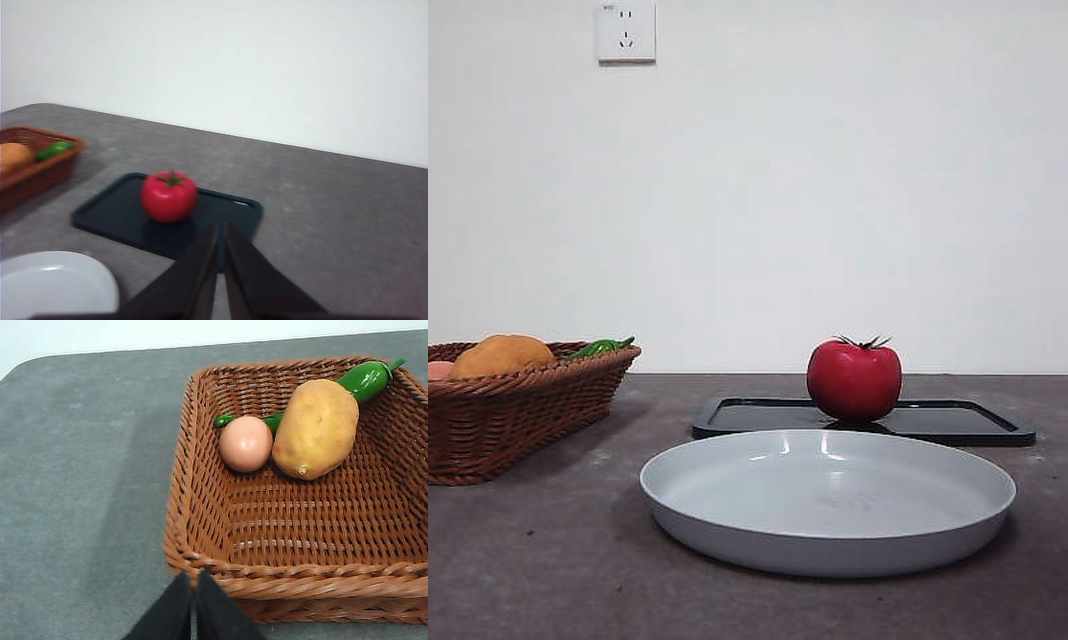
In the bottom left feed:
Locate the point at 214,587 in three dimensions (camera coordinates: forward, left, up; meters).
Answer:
(0.110, 0.000, -0.027)

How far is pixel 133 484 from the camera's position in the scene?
14.74 inches

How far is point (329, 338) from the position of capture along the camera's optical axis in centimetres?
69.9

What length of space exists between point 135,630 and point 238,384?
367 millimetres

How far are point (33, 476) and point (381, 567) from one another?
31.1 centimetres

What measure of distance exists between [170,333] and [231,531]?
18.88 inches

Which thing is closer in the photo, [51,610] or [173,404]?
[51,610]

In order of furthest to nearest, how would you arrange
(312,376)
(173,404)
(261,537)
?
(173,404)
(312,376)
(261,537)

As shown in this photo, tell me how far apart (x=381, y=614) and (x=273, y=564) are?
67mm

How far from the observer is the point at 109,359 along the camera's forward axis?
2.236ft

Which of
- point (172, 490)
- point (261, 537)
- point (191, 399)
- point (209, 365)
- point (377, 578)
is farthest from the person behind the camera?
point (209, 365)

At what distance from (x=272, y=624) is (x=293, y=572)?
66mm

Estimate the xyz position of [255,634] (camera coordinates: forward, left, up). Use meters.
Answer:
(0.087, -0.008, -0.031)

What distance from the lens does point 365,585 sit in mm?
194

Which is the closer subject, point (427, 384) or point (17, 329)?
point (427, 384)

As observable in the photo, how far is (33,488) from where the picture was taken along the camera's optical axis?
0.38m

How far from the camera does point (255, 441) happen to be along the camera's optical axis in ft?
1.11

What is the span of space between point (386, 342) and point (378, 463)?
0.38 meters

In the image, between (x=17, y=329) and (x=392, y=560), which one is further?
(x=17, y=329)

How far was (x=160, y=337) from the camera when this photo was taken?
2.276 feet

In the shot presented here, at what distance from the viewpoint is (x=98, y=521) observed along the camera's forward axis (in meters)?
0.34

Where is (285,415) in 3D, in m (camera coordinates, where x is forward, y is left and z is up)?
(0.336, -0.055, 0.050)

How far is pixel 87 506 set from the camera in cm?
35.0
